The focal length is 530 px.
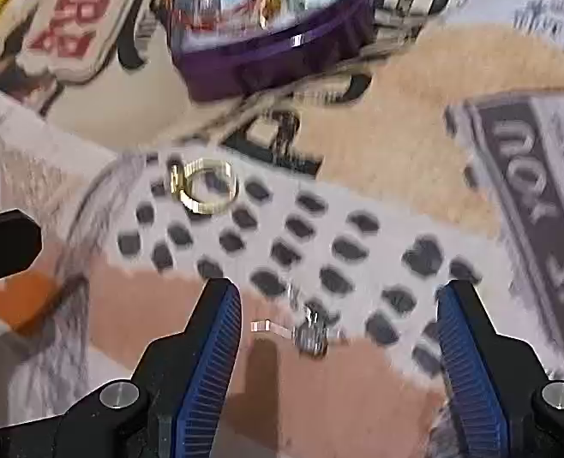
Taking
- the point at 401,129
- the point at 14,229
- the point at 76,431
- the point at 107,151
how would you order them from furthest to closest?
the point at 107,151 > the point at 401,129 > the point at 14,229 > the point at 76,431

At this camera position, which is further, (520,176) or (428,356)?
(520,176)

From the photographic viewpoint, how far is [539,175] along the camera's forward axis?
17.4 centimetres

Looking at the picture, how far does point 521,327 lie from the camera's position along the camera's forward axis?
142 millimetres

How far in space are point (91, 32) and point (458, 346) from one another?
28.0cm

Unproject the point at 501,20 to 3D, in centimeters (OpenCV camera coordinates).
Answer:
(9.8, -9.3, 21.0)

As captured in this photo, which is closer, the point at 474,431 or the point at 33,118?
the point at 474,431

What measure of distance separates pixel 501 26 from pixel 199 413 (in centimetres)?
20.2

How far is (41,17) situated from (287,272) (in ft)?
0.830

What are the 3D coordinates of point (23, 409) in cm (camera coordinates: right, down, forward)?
(-7.6, 5.4, 13.6)

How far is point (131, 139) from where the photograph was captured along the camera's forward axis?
0.243 meters

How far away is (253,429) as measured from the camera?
5.17 inches

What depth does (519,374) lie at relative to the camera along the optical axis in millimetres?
84

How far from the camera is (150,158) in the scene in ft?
0.661

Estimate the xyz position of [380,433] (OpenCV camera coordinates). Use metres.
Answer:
(0.024, 0.054, 0.129)

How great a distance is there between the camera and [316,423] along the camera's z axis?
132 millimetres

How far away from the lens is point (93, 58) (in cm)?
28.1

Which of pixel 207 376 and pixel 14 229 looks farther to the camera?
pixel 14 229

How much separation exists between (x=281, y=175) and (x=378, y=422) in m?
0.091

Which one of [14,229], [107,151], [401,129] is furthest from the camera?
[107,151]

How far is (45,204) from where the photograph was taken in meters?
0.223

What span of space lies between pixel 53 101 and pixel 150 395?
0.227 metres

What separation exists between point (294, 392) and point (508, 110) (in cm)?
13.1
